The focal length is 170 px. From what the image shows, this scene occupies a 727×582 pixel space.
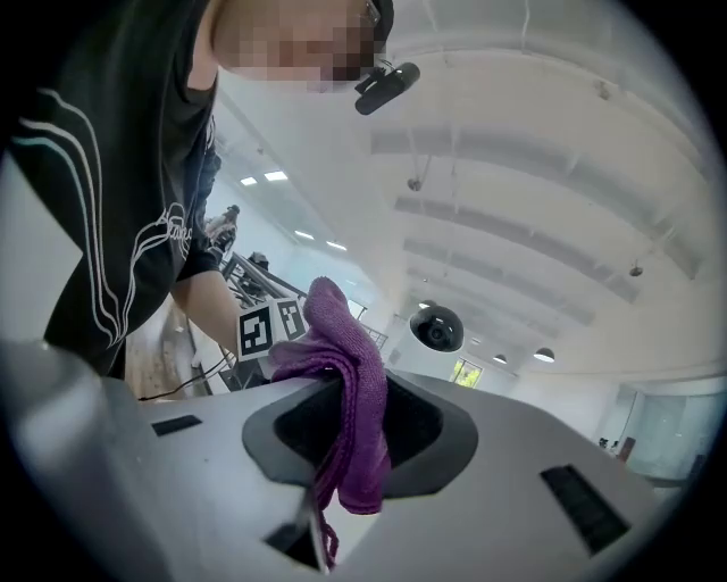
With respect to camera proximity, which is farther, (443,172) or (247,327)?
(443,172)

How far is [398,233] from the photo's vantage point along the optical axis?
4.740 meters

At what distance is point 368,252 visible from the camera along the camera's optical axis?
4.156 meters

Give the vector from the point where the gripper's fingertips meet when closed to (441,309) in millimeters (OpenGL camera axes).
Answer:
(104, 25, -95)

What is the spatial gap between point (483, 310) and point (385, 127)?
5.825m

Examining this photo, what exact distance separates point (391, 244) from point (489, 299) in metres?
3.446

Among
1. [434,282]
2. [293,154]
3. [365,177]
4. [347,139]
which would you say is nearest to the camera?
[293,154]

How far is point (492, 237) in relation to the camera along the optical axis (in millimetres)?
3048

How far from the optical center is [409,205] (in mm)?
3657

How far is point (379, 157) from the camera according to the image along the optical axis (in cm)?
266.3

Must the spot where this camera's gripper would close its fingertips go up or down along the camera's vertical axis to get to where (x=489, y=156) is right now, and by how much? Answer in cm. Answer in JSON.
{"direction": "up", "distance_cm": 180.5}

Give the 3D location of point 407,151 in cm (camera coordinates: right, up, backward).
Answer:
(70.0, 216.3, -227.4)

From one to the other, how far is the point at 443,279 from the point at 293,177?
4.972 metres

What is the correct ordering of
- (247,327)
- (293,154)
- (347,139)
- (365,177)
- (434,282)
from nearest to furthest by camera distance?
(247,327)
(293,154)
(347,139)
(365,177)
(434,282)

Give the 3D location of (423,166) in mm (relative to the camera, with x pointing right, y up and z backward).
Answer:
(958, 1936, -2335)

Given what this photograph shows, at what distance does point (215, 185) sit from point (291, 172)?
489.4cm

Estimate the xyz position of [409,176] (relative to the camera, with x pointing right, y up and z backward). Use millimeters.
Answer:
(871, 2088, -2854)

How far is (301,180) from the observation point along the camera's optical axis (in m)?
2.081

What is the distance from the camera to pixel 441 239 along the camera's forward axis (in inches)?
162.39

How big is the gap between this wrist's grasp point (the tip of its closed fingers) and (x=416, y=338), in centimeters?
11.3

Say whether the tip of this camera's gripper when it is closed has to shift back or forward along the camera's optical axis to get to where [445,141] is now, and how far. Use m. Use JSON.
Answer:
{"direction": "forward", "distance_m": 1.710}

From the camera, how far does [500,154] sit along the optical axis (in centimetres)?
153.8

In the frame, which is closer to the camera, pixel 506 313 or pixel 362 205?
pixel 362 205

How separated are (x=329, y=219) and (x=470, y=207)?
8.907 feet

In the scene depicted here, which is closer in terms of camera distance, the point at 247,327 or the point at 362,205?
the point at 247,327

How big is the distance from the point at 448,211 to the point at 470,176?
104.1cm

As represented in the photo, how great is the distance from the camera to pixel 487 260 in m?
3.742
